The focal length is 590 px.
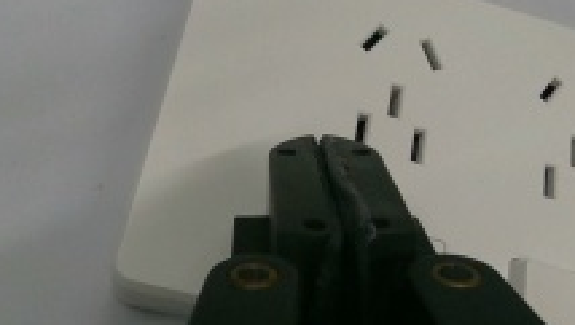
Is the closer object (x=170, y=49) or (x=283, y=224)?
(x=283, y=224)

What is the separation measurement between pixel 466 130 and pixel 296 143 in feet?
0.15

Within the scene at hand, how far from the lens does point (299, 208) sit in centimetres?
8.3

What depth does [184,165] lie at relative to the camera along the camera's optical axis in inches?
4.52

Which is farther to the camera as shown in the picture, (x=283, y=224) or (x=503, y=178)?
(x=503, y=178)

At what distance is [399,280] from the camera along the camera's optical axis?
0.08 m

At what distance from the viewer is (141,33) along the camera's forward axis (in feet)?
0.49

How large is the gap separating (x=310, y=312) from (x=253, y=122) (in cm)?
5.3

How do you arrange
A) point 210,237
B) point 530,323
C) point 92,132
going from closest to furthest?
point 530,323
point 210,237
point 92,132

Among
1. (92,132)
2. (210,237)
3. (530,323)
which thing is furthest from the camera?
(92,132)

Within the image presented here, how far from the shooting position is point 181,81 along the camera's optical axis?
121 millimetres

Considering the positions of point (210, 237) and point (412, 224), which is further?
point (210, 237)

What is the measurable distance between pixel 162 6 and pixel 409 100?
0.231ft

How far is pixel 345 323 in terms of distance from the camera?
79mm

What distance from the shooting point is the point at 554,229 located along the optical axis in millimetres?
123

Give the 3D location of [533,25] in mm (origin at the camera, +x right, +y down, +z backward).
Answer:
(60, -33, -143)

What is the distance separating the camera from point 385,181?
88mm

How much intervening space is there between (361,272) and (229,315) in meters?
0.02

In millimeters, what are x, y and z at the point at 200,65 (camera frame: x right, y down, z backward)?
(-18, -20, -123)

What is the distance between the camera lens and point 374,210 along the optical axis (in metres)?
0.08

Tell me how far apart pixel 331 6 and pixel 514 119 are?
48 millimetres

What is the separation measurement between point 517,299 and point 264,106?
0.07 metres

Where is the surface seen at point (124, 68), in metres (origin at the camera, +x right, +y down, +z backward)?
(-0.041, -0.023, -0.146)
